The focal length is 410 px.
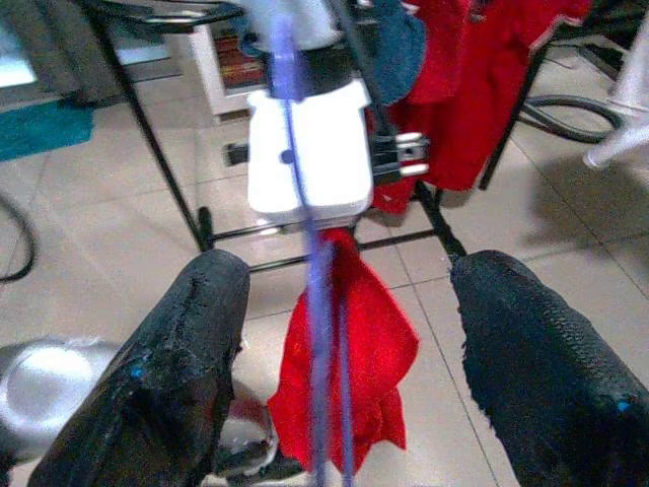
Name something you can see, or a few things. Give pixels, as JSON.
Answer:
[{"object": "blue wire", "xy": [325, 305]}]

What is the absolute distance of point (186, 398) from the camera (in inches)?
2.39

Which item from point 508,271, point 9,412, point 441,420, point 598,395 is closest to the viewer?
point 598,395

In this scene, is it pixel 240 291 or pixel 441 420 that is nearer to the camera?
pixel 240 291

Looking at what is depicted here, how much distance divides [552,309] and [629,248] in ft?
3.966

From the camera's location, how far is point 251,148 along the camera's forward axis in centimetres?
18.4

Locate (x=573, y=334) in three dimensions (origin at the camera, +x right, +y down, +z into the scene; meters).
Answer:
(0.041, 0.016, 0.065)

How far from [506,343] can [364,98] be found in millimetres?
149

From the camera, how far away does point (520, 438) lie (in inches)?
2.82

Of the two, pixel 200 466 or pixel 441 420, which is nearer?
pixel 200 466

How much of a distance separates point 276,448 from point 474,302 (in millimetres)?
638

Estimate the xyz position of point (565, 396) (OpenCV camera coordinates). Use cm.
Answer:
(3.7, 2.4, 6.1)

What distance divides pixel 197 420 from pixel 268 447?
0.583 metres

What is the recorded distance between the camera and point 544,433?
66mm

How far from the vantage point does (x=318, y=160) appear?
0.578 feet

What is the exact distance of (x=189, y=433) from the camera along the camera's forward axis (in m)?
0.064

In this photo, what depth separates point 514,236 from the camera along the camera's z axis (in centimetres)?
107.7

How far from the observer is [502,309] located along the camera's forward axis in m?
0.077
